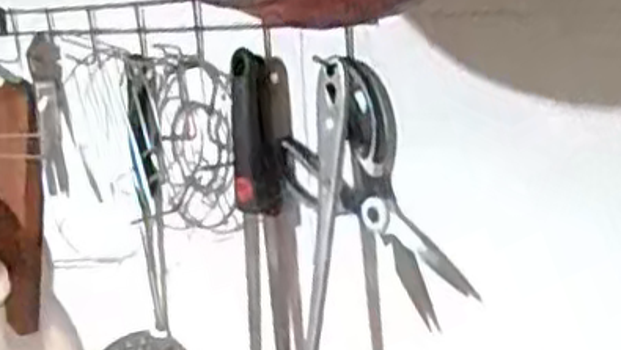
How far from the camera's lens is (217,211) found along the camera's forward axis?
813mm

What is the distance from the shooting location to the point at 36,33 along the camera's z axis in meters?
1.029

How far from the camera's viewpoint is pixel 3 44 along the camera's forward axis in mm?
1140

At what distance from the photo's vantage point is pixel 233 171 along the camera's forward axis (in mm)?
793

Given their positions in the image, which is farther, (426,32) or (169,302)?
(169,302)

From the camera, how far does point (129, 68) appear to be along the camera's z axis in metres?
0.884

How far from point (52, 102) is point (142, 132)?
199 millimetres

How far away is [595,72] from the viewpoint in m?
0.710

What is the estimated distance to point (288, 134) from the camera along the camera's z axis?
0.761m

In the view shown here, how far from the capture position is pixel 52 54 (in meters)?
1.011

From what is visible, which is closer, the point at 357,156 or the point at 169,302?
the point at 357,156

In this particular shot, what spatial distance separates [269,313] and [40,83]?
412mm

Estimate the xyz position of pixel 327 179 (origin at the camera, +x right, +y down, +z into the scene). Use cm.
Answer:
(1.2, 0.3, 71.4)

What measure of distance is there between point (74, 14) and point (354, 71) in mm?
420

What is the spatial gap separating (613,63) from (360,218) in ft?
0.685

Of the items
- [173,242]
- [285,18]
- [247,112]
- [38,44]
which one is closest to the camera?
[285,18]

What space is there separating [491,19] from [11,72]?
653 millimetres

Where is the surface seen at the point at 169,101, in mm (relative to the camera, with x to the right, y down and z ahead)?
(-128, -67, 858)

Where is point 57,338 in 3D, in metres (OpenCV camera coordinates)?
(-0.316, 0.205, 1.178)

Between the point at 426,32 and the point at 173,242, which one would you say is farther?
the point at 173,242

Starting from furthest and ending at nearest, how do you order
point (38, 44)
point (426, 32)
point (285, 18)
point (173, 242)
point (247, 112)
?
1. point (38, 44)
2. point (173, 242)
3. point (247, 112)
4. point (426, 32)
5. point (285, 18)

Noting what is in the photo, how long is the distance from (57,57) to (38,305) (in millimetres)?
329

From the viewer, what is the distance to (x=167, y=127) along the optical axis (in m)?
0.871
